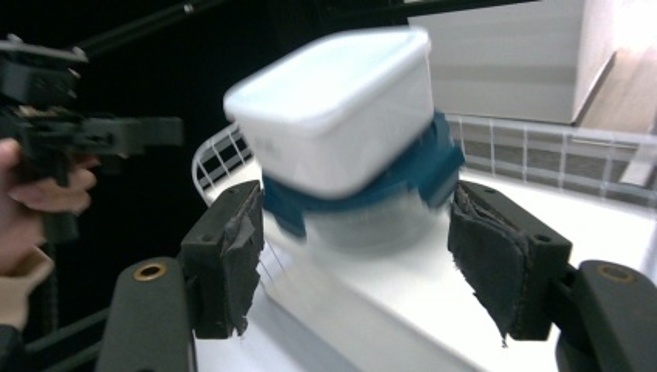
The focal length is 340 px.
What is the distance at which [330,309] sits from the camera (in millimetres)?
455

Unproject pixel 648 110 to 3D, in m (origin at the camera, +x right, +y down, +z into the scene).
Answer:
(1.252, -0.292, 1.309)

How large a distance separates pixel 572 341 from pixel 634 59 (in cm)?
216.0

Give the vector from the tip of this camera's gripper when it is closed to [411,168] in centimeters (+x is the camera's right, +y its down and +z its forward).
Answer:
(4.5, -1.8, 10.6)

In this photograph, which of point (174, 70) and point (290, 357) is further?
point (174, 70)

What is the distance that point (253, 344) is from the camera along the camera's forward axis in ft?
1.526

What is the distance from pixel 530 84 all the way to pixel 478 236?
152.6 centimetres

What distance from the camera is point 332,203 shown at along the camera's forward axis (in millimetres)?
215

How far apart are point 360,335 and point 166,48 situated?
1.065 metres

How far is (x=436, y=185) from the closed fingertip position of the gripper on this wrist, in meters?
0.114

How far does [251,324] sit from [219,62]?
0.996 m

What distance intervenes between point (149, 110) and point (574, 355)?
48.03 inches

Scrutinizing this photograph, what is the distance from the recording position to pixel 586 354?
0.067 meters

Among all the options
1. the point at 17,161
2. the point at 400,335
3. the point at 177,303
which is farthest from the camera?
the point at 400,335

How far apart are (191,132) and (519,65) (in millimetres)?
1274

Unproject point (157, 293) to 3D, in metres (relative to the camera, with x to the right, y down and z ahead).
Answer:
(-0.032, 0.021, 0.063)

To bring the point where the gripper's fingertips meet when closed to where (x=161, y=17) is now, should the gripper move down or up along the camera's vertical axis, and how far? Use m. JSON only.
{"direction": "up", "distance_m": 0.528}

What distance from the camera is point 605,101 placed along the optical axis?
4.711ft

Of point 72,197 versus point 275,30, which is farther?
point 275,30

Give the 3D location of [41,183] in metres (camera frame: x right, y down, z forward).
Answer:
(-0.258, -0.002, 0.300)

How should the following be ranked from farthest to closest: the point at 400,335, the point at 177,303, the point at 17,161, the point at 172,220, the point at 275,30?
the point at 275,30, the point at 172,220, the point at 400,335, the point at 17,161, the point at 177,303

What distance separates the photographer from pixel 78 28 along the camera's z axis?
0.918 meters

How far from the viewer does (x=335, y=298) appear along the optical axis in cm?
46.7

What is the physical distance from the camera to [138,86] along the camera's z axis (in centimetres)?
104.2

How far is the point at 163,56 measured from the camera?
1.071m

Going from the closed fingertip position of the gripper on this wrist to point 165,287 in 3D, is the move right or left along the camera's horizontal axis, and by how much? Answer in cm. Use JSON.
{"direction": "left", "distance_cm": 4.1}

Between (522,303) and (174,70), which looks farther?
(174,70)
